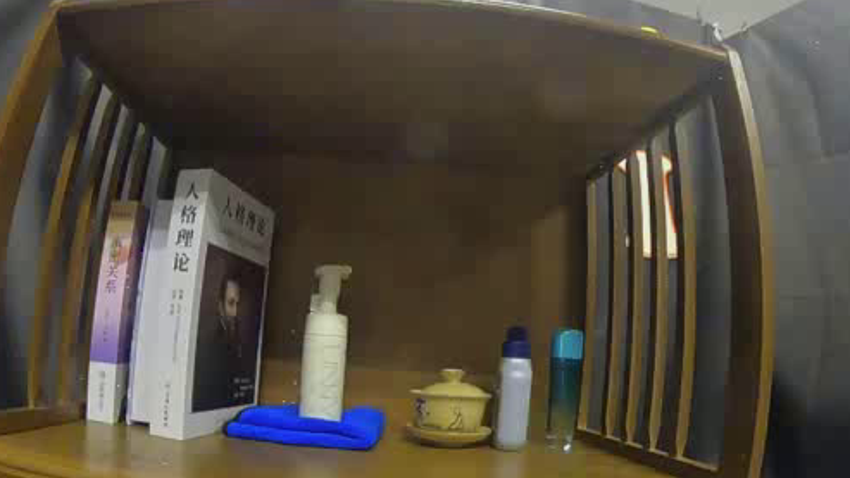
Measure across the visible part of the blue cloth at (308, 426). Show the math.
Actual span ≈ 14.3 cm
Edge pixels: (226, 424), (383, 428)
Span in the image = √((383 - 226)² + (428 - 424)²) = 157 px
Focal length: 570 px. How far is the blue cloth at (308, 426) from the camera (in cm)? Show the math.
Distance = focal length × actual span / span in the image = 570 × 14.3 / 157 = 51.9 cm
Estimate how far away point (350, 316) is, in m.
0.670
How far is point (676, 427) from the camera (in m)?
0.412
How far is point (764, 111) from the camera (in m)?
1.130
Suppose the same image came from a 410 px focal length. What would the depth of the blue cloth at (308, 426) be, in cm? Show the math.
Distance = focal length × actual span / span in the image = 410 × 14.3 / 157 = 37.3 cm
